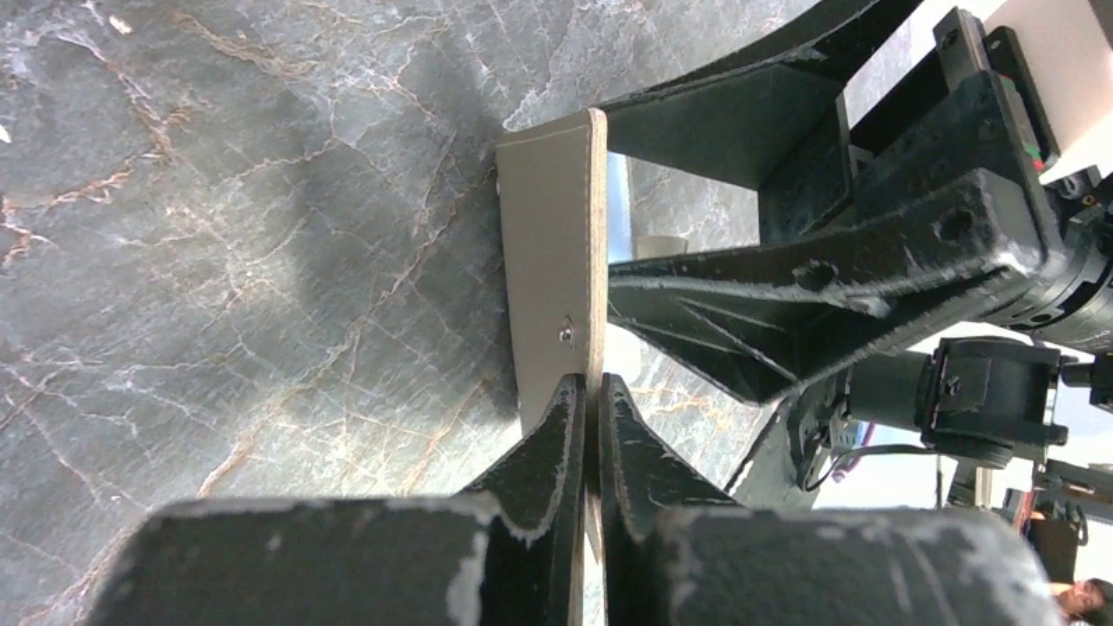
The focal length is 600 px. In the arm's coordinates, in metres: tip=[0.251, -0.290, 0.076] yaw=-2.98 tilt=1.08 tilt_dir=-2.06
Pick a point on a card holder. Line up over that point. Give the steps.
Card holder: at (548, 253)
Spot straight below the gripper: (435, 353)
Error right in the image ≈ 0.010 m
Error up in the image ≈ 0.032 m
Image right, in the arm's axes = (cos(yaw), sin(yaw)) = (cos(-2.98), sin(-2.98)) = (-0.987, -0.161)
Image up, in the arm's axes = (-sin(yaw), cos(yaw)) = (0.161, -0.987)
Move = error right · image right + error up · image up = 0.010 · (-0.987, -0.161) + 0.032 · (0.161, -0.987) = (-0.005, -0.033) m
Goal = tip + move = (0.251, -0.290) + (-0.005, -0.033) = (0.246, -0.323) m
Length of the move = √((-0.005)² + (-0.033)²) = 0.033 m
Lined up before the move (within 0.02 m)? 0.033 ≥ 0.02, so no
